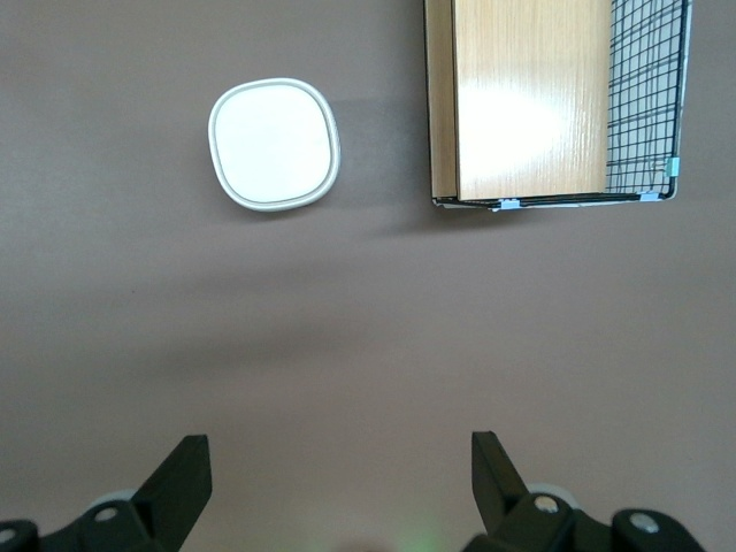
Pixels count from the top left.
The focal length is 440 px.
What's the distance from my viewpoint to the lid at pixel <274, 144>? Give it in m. Somewhere near 0.457 m.
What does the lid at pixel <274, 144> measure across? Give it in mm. Just about 130 mm.
